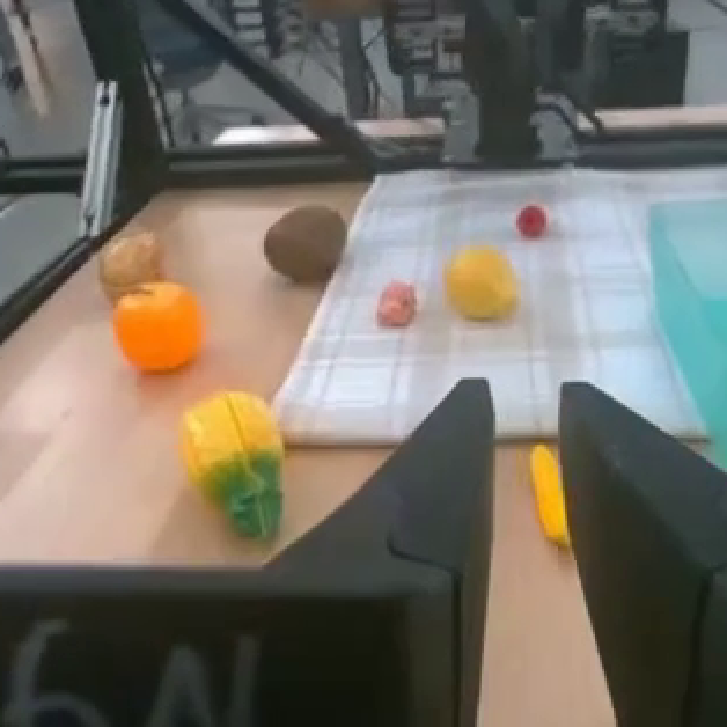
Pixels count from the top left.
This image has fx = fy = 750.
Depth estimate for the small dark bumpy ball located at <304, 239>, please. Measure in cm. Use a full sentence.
The z-distance from the camera to the small dark bumpy ball located at <304, 239> is 54.5 cm.

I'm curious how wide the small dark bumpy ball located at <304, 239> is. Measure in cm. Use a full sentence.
To fit around the small dark bumpy ball located at <304, 239>, the fingers should spread 5.7 cm.

